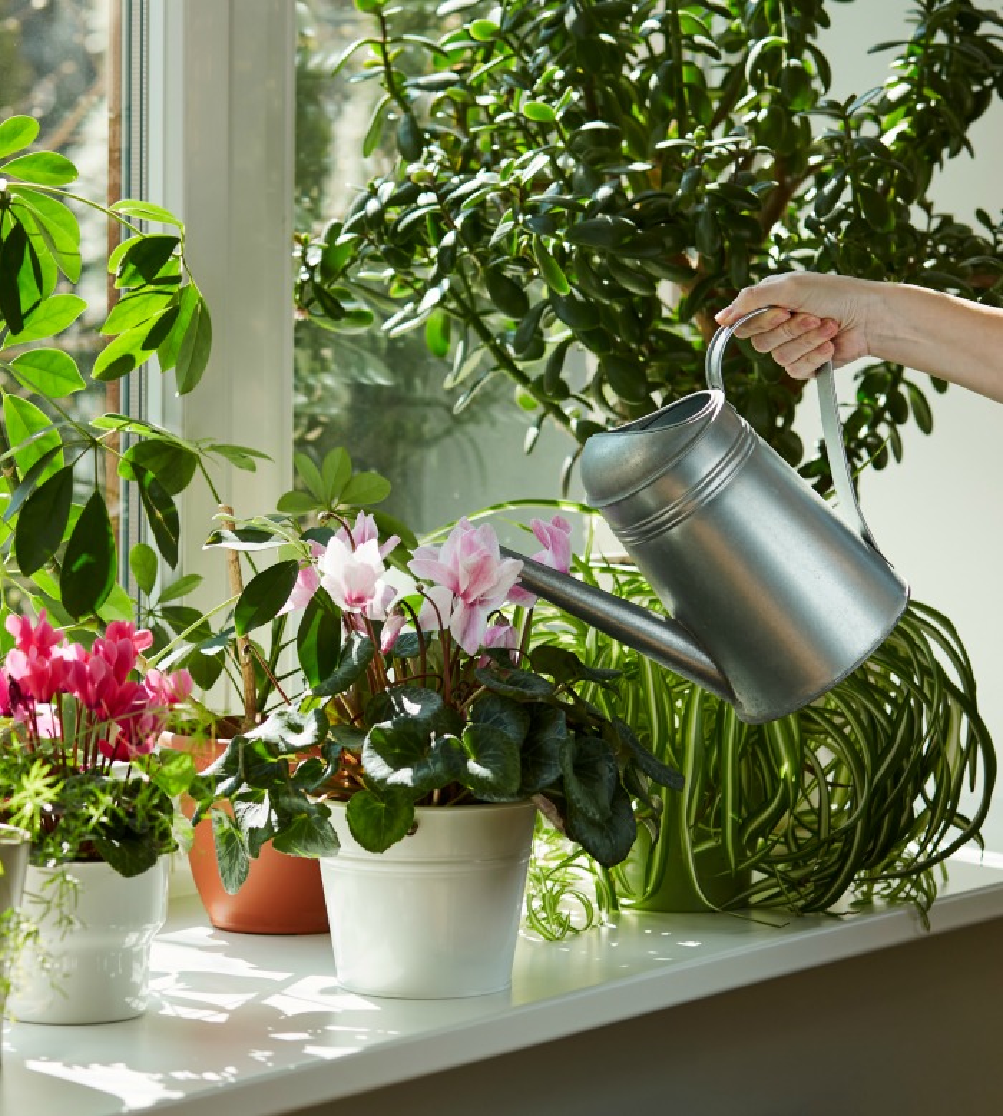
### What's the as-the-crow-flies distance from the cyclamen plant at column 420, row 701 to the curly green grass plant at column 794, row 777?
Approximately 0.39 m

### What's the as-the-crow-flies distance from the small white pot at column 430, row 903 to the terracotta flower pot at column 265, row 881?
Approximately 0.22 m

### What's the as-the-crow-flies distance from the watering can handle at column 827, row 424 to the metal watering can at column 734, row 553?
Approximately 0.15 m

